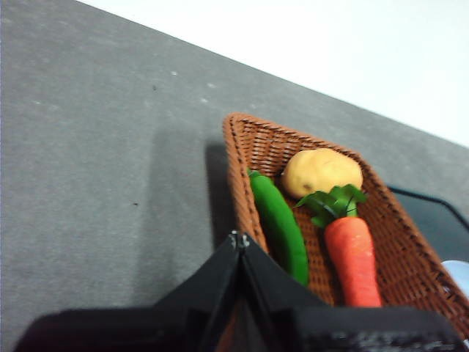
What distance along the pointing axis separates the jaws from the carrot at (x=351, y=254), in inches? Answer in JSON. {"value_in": 5.2}
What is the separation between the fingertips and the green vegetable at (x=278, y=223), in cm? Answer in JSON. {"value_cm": 16.1}
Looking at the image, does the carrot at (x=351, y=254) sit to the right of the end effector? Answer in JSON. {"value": true}
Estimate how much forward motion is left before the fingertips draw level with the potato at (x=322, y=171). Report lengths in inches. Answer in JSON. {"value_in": 8.3}
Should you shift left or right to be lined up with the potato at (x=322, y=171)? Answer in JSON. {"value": "right"}
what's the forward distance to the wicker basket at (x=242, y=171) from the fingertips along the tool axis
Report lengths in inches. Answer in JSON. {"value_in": 5.9}
